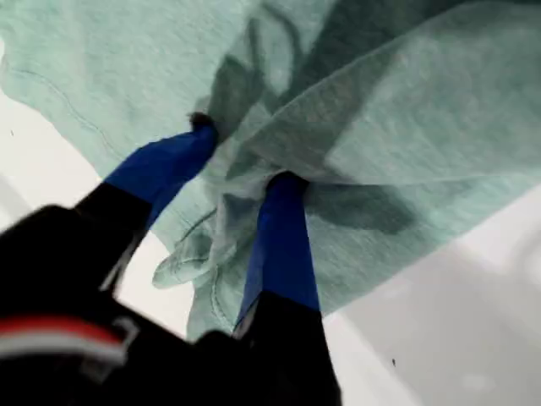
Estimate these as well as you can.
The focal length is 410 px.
How far away from the viewer does pixel <539, 328> sit, in cm? Digits only.
=> 12.7
